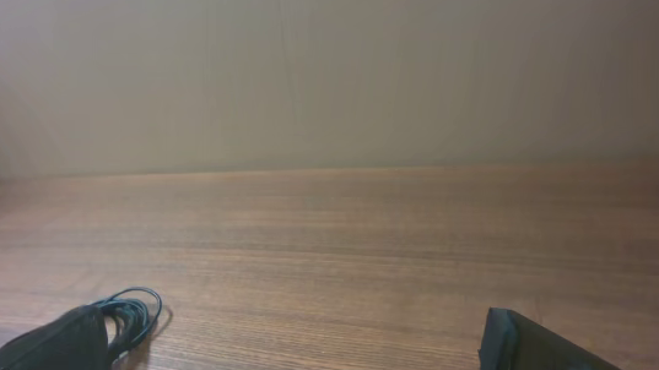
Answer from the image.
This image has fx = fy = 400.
Report the depth value at the spot at (330, 260). In cm, please.
43.2 cm
Would you say the spot at (95, 161) is behind the spot at (242, 27), depth-wise, from the camera's view? Return a boolean.
True
Estimate the camera's range to the spot at (38, 82). In cm, please.
71.2 cm
how far between the spot at (242, 27) and the spot at (38, 82)
In cm, please.
44.1 cm
the depth at the spot at (577, 199), in cm?
48.2 cm
